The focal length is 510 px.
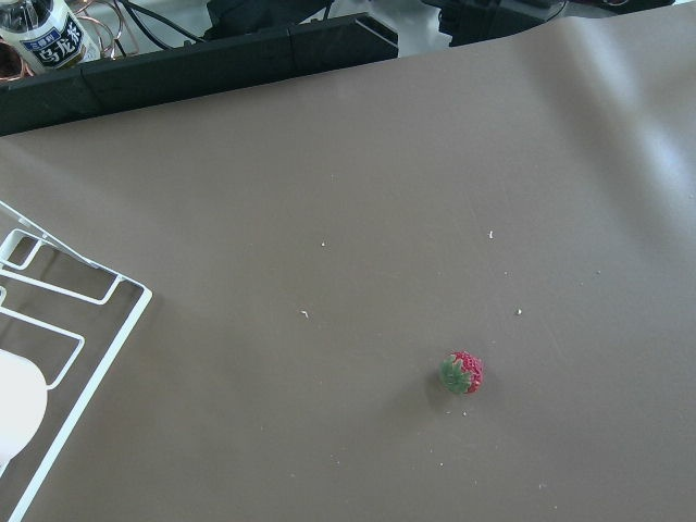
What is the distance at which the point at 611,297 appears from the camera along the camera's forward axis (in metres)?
0.426

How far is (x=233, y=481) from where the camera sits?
1.230ft

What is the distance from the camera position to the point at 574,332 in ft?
1.365

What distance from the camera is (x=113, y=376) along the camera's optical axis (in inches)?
15.69

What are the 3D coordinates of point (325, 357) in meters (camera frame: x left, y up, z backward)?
(0.018, -0.075, -0.406)

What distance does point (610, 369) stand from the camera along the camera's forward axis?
1.333 feet

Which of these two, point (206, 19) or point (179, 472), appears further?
point (206, 19)

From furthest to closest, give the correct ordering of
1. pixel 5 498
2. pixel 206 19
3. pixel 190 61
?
pixel 206 19 > pixel 190 61 > pixel 5 498

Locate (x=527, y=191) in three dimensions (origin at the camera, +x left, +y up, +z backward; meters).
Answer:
(-0.162, 0.065, -0.458)

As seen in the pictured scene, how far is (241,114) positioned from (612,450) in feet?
1.399

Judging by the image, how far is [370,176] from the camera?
1.511ft

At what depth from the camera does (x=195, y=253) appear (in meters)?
0.433

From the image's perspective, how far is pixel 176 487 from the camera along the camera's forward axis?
37.3cm

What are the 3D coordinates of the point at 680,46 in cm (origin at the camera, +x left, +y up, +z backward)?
(-34.0, 22.4, -51.6)

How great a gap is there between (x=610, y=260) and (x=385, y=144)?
22.4cm

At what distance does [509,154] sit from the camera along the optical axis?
0.470m

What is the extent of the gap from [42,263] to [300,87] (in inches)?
11.02

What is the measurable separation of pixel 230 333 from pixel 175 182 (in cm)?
15.0

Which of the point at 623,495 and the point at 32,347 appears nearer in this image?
the point at 623,495

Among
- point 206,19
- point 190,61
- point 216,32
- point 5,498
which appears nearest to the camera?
point 5,498

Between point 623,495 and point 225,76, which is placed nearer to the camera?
point 623,495

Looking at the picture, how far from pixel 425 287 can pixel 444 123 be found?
0.540ft
